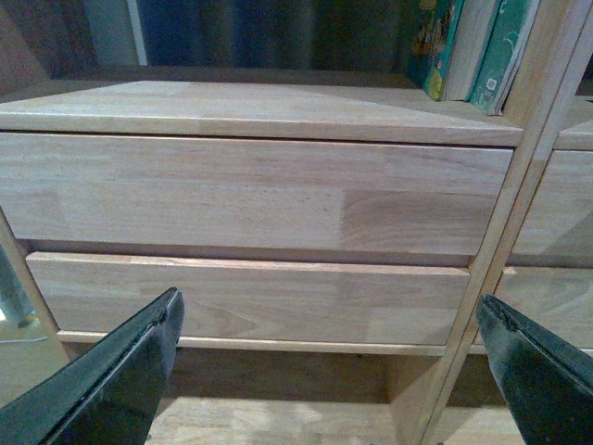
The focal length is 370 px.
How far does the camera sit from the surface at (146,340)?
Answer:
Around 3.1 inches.
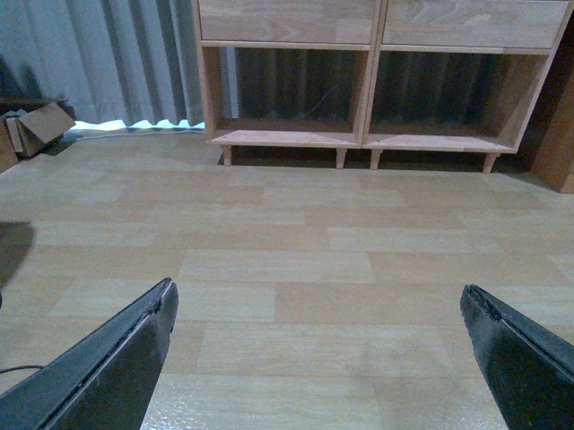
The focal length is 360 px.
How far does the camera sit from the surface at (73,138)?
Answer:
Around 65.4 inches.
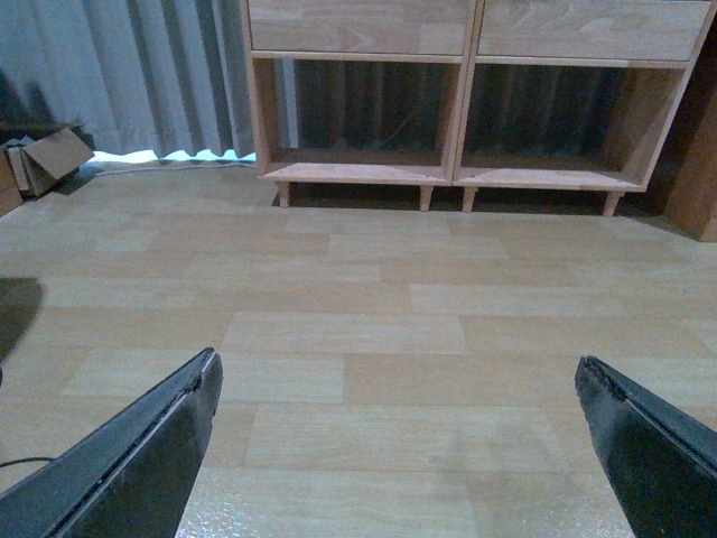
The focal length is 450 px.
How far does the camera sit from the shelf at (459,123)?
Answer:
Around 53.7 inches.
